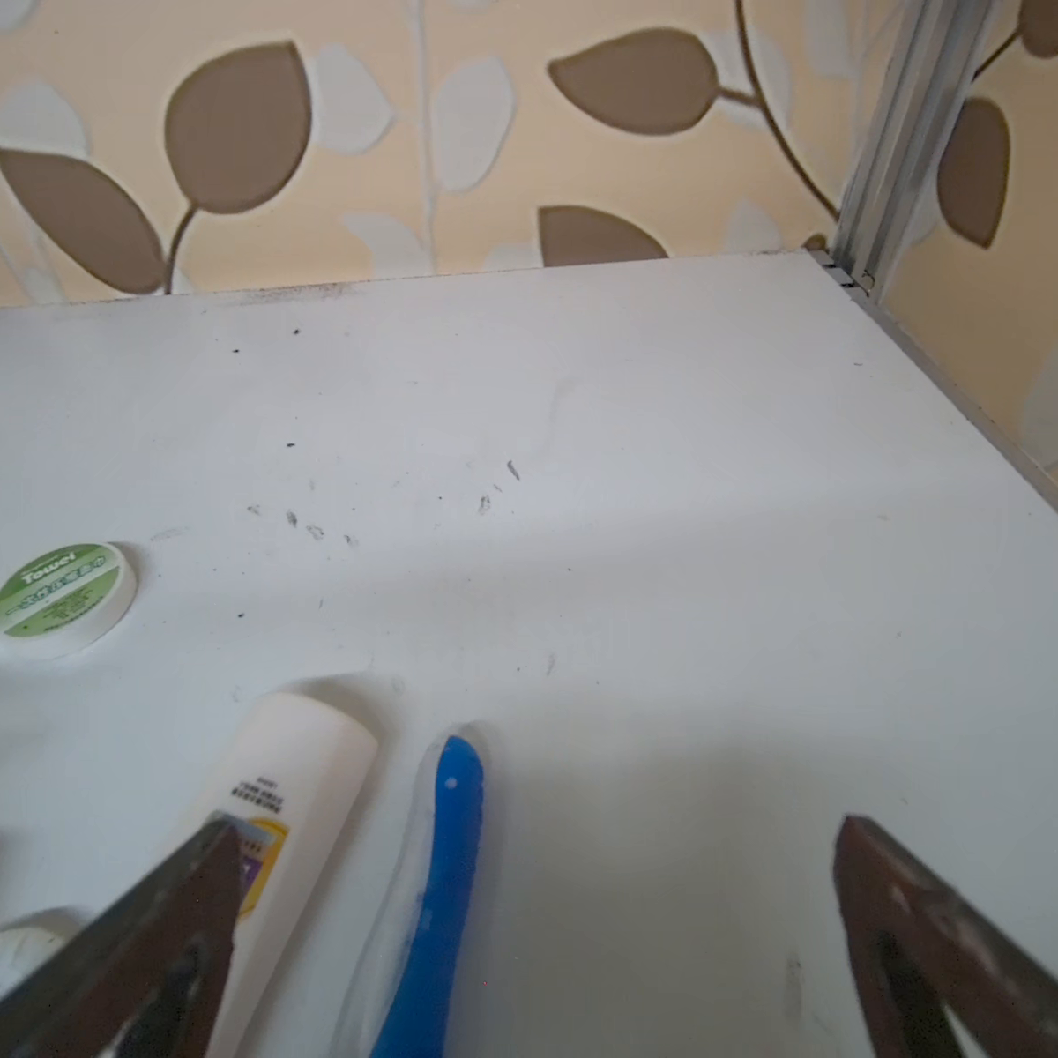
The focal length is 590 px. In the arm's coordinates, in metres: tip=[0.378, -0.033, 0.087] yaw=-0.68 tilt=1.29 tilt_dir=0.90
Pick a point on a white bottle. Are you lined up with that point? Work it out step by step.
White bottle: pixel (290, 773)
Where the gripper would land, going straight down: (540, 981)
Offset right in the image ≈ -0.076 m
Offset up in the image ≈ 0.046 m
Image right, in the arm's axes = (cos(yaw), sin(yaw)) = (cos(-0.68), sin(-0.68)) = (0.778, -0.629)
Image up, in the arm's axes = (-sin(yaw), cos(yaw)) = (0.629, 0.778)
Move = offset right × image right + offset up × image up = -0.076 × (0.778, -0.629) + 0.046 × (0.629, 0.778) = (-0.030, 0.084) m
Target = tip + move = (0.378, -0.033) + (-0.030, 0.084) = (0.348, 0.051) m
Distance to move = √((-0.030)² + 0.084²) = 0.089 m
Lined up (within 0.02 m)? 0.089 ≥ 0.02, so no
